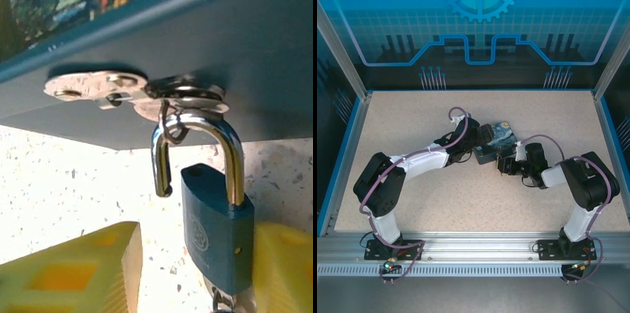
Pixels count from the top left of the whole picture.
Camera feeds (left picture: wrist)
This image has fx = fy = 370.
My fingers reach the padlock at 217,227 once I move 0.5 centimetres right, 0.8 centimetres up and 0.4 centimetres back.
